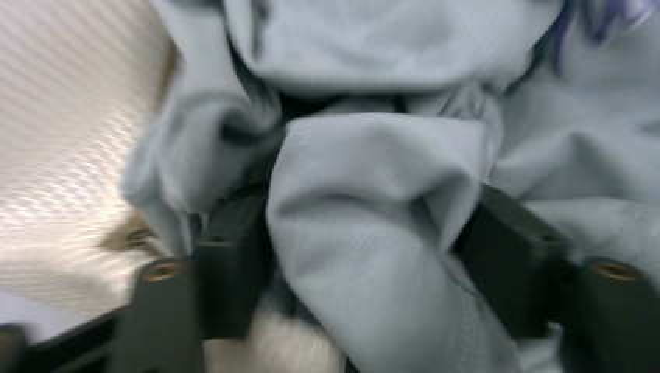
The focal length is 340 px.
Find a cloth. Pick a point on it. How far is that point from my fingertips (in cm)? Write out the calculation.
Where the fingertips would meet: pixel (358, 209), depth ≈ 11.4 cm
Cloth: pixel (416, 131), depth ≈ 7.1 cm
Forward = object depth - fingertip depth = 7.1 - 11.4 = -4.3 cm
Right of the fingertips ≈ 0.9 cm
Down from the fingertips ≈ -1.9 cm
Total distance = √(forward² + right² + down²) = √((-4.3)² + 0.9² + (-1.9)²) = 4.8 cm
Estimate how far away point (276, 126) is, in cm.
9.3
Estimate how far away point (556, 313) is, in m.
0.068
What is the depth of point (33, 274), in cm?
11.6
